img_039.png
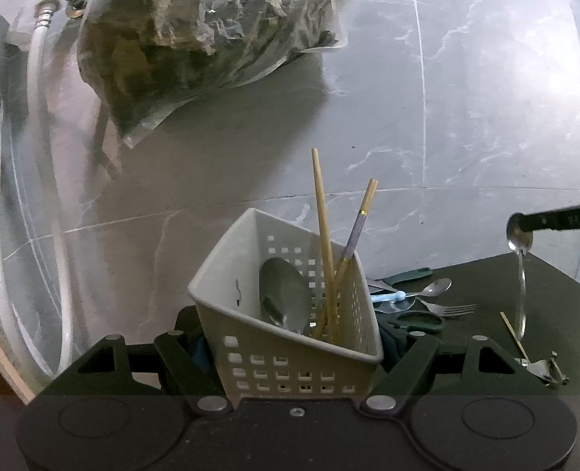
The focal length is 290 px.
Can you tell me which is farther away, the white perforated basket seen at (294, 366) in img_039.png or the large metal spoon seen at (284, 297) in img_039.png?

large metal spoon

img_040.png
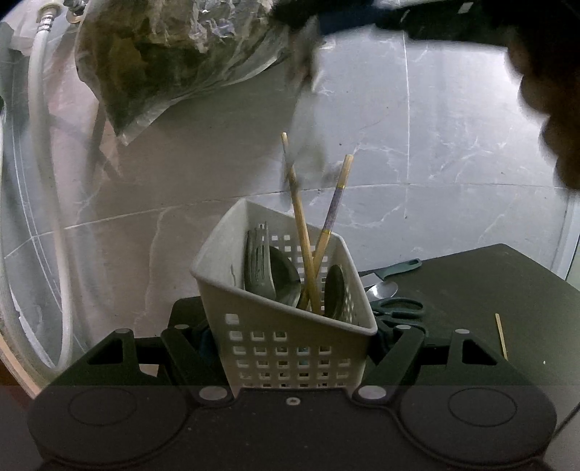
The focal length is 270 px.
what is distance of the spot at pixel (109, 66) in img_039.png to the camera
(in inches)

5.8

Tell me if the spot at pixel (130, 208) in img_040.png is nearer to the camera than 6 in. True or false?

False

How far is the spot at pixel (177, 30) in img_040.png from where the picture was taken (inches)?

5.2

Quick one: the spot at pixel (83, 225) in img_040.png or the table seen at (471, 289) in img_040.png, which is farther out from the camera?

table seen at (471, 289) in img_040.png

